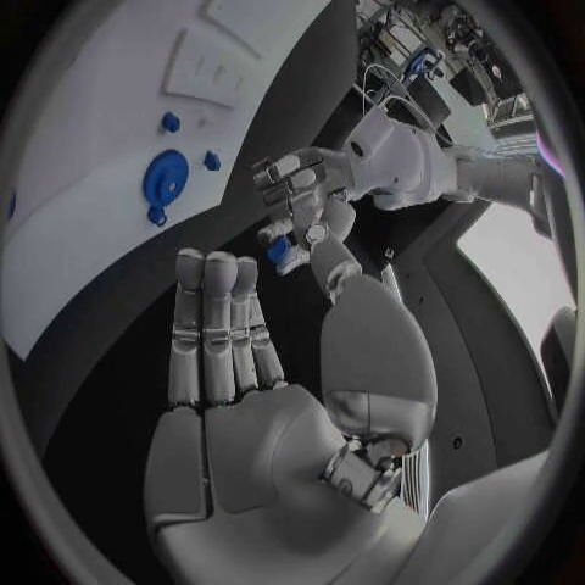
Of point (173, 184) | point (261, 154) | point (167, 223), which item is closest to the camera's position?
point (173, 184)

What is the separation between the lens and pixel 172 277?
0.319 meters

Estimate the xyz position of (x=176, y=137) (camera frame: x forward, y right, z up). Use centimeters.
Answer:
(12.3, -12.3, 13.6)

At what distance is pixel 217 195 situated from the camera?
28.5cm

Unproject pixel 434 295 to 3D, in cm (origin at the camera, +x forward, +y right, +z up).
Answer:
(173.5, 203.2, -4.6)

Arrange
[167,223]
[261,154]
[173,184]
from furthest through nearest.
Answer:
[261,154]
[167,223]
[173,184]

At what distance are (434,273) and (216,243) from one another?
272.5 centimetres

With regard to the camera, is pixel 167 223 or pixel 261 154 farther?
pixel 261 154

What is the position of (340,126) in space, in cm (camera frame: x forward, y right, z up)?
(106.5, 44.0, 111.0)

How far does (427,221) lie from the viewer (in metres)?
2.218

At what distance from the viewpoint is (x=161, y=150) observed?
11.8 centimetres

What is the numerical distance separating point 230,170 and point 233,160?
0.019 meters

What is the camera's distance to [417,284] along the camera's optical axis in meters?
2.110

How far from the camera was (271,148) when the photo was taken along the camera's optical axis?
0.338 metres

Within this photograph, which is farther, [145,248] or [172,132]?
[145,248]

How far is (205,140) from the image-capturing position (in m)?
0.165

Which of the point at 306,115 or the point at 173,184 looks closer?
the point at 173,184

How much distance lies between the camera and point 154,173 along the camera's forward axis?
0.393ft

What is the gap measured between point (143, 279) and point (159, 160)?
0.591 feet

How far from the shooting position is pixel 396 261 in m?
2.744

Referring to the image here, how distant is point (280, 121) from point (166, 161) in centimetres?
26.8

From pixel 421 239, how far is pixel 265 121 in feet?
10.424

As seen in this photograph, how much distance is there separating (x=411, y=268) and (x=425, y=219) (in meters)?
0.822
